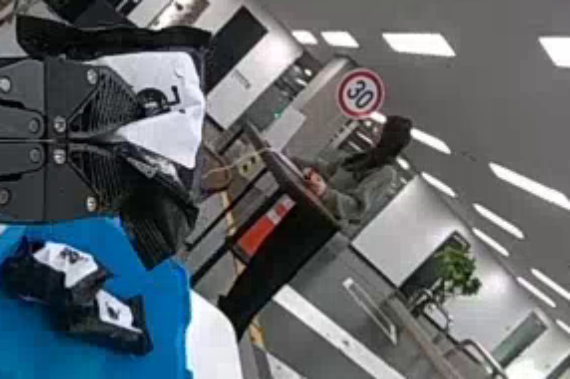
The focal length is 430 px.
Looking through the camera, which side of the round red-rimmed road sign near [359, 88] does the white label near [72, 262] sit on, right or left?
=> left
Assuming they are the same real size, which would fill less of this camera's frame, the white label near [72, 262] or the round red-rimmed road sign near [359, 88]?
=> the round red-rimmed road sign
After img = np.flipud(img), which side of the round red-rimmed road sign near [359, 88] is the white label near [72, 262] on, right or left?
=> left
